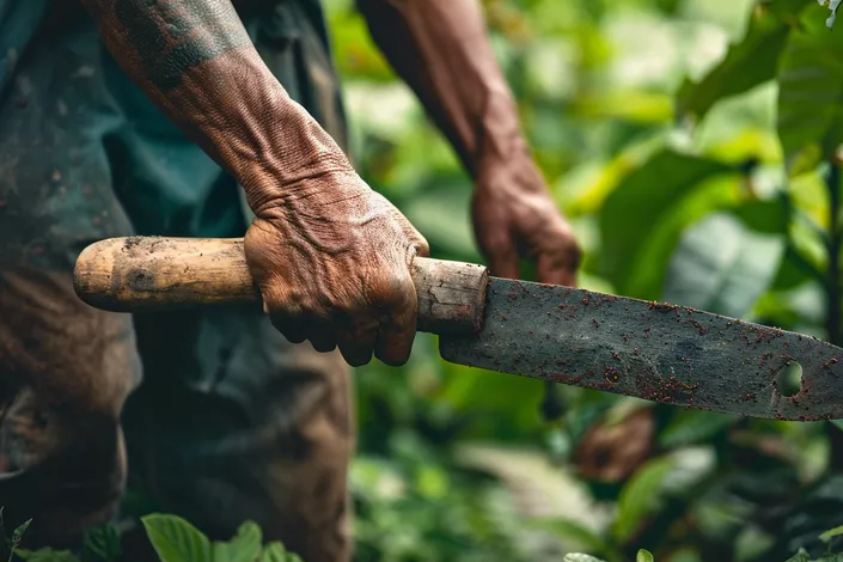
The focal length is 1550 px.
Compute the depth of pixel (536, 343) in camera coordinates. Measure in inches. About 35.0 in from the camera.
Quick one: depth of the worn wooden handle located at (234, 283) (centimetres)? It's 87.8 cm away.
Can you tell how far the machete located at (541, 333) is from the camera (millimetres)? 888 mm or so.
